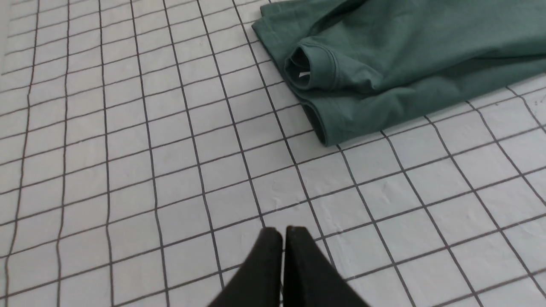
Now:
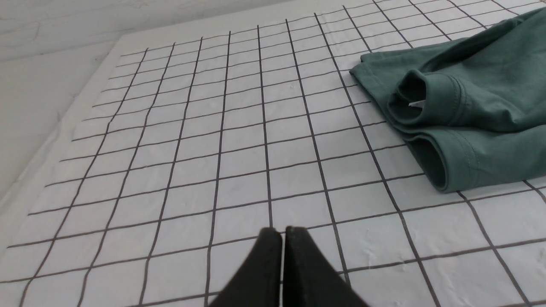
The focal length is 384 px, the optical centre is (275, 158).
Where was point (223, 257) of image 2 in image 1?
[169, 218]
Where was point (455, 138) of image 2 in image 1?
[333, 106]
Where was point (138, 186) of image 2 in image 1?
[79, 162]
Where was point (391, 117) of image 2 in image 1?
[287, 79]
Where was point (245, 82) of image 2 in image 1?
[155, 38]
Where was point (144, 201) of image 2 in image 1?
[89, 175]
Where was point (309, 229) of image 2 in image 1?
[231, 186]
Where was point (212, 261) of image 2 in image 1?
[160, 220]
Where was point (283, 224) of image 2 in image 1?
[212, 184]
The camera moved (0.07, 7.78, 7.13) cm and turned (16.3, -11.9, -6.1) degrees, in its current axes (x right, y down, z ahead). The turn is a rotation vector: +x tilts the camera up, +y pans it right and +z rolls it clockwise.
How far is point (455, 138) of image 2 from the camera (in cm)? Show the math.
Match in image 1: (333, 106)
Lens distortion: small
With the camera's turn undone = (333, 106) rotated by (-16.3, 11.9, 6.1) degrees = (419, 228)
Shift in y = 228 - 138 = 90 px
Pixels from centre = 228 - 158 = 70 px
Depth = (focal length * move down - pixels from centre * move ahead) / shift = (384 * 7.78 - 70 * 7.13) / 90 = (2987.52 - 499.1) / 90 = 2488.42 / 90 = 27.6 cm
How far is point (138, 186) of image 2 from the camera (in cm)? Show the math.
Match in image 1: (79, 162)
Lens distortion: small
With the camera's turn undone = (79, 162) rotated by (-16.3, 11.9, 6.1) degrees = (161, 254)
Shift in y = 254 - 186 = 68 px
Pixels from centre = 254 - 158 = 96 px
Depth = (focal length * move down - pixels from centre * move ahead) / shift = (384 * 7.78 - 96 * 7.13) / 68 = (2987.52 - 684.48) / 68 = 2303.04 / 68 = 33.9 cm
